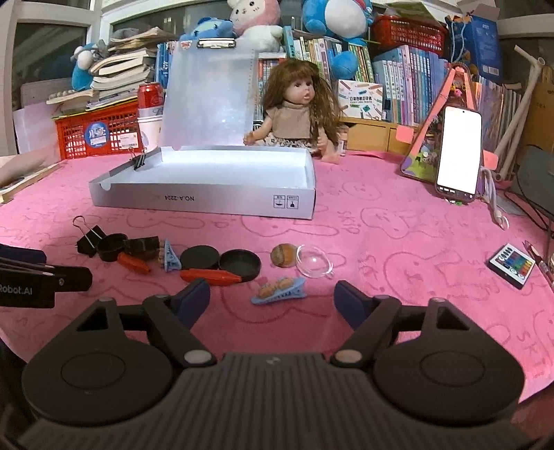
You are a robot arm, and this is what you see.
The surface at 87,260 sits 19.9 cm from the camera.
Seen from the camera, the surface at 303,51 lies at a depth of 58.3 cm.
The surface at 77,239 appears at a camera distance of 22.9 cm.
